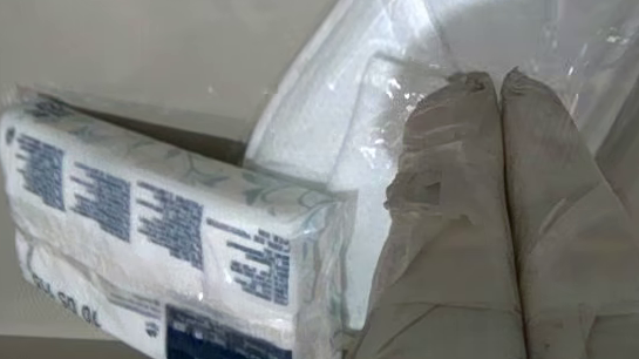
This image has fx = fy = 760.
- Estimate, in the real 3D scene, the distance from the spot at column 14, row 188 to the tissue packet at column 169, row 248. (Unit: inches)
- ~4.2 inches
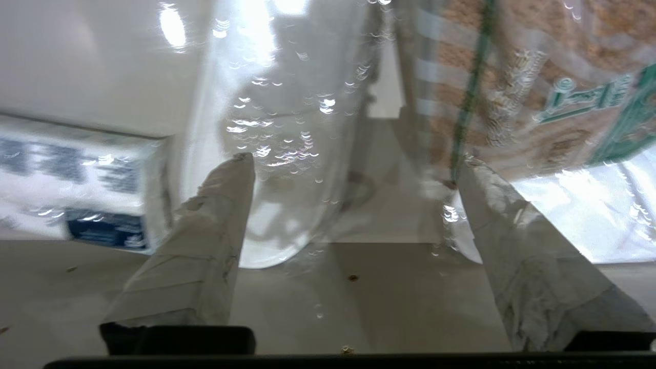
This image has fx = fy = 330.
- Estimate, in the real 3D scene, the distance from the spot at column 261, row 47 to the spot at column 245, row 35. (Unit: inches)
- ~0.5 inches
